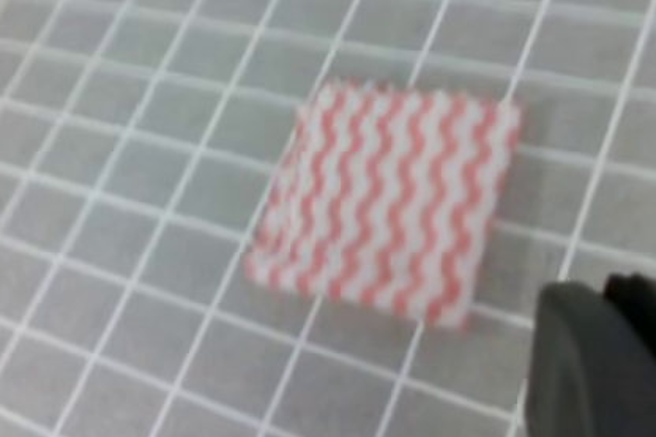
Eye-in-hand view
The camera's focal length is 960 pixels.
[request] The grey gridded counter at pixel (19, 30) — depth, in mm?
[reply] Approximately 605 mm.
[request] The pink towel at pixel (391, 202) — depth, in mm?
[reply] Approximately 437 mm.
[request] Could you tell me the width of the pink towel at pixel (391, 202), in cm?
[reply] Approximately 10.6 cm.
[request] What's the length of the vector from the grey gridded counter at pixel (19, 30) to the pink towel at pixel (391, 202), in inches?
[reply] Approximately 11.1 in.
